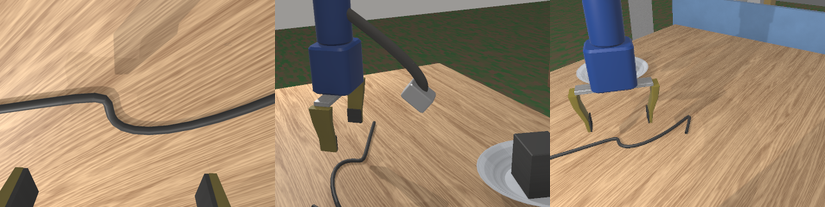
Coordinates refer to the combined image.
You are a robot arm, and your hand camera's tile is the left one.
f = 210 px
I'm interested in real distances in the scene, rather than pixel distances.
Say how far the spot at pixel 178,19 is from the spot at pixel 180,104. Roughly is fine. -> 6cm
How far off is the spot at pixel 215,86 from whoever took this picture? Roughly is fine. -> 13cm
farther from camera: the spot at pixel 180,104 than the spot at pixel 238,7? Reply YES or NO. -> YES
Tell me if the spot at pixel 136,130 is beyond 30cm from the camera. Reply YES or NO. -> NO
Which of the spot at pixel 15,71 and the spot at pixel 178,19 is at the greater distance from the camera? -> the spot at pixel 15,71
